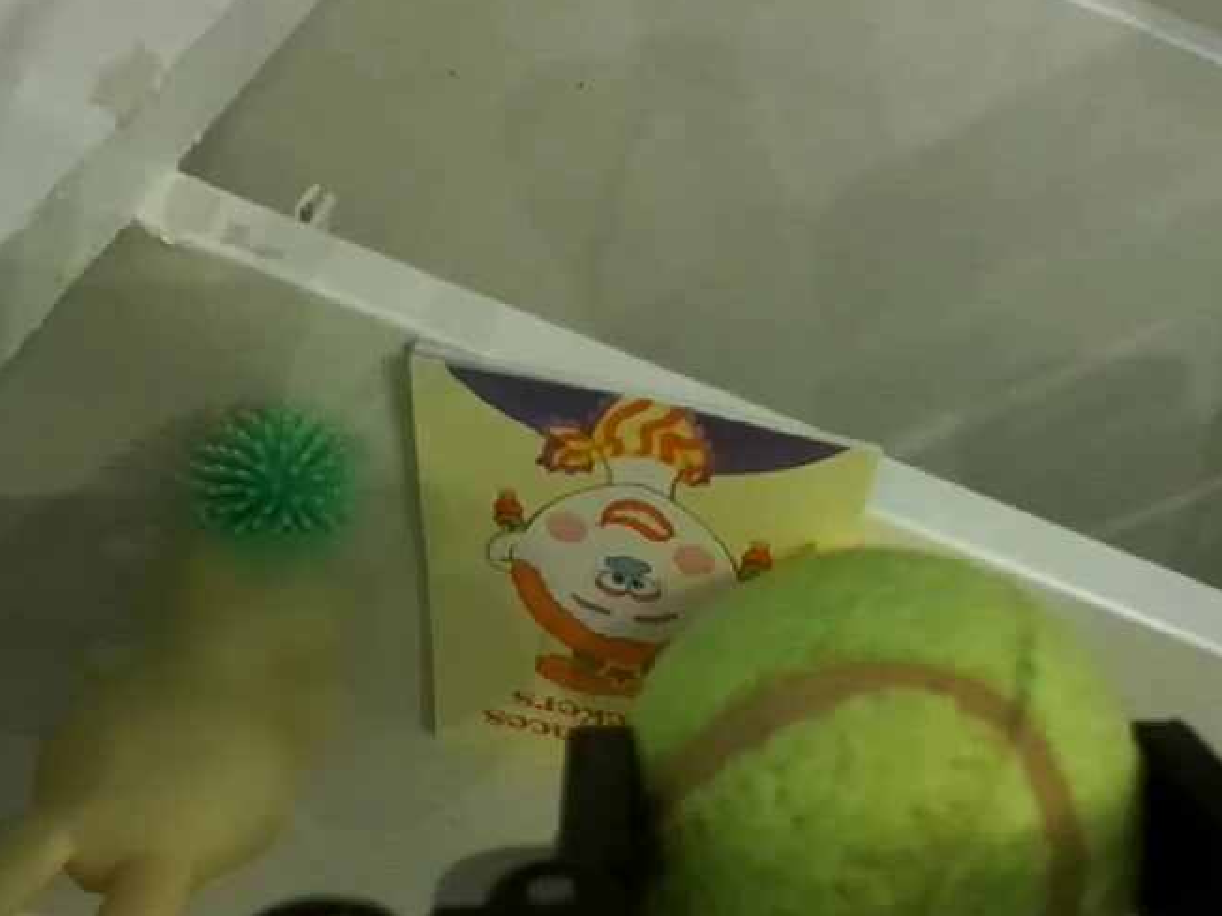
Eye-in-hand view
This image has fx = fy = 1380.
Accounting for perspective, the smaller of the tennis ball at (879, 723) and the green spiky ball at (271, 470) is the green spiky ball.
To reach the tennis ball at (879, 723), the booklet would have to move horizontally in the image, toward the right.
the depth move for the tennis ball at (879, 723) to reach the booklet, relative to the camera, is farther
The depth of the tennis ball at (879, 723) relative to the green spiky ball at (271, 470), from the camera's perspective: closer.
